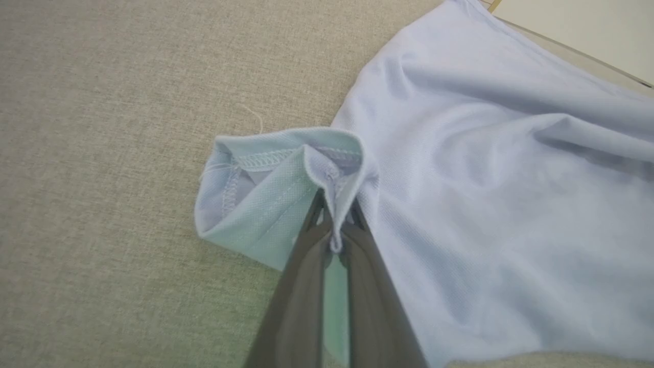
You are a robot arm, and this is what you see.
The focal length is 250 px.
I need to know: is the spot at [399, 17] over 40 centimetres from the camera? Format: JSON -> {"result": false}
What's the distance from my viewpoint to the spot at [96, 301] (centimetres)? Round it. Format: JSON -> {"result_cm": 11}
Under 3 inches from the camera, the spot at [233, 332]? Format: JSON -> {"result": false}
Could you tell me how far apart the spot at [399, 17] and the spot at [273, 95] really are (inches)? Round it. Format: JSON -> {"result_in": 7}
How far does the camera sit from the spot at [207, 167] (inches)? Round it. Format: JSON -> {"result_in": 5}
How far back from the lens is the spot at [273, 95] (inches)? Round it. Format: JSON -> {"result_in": 7}
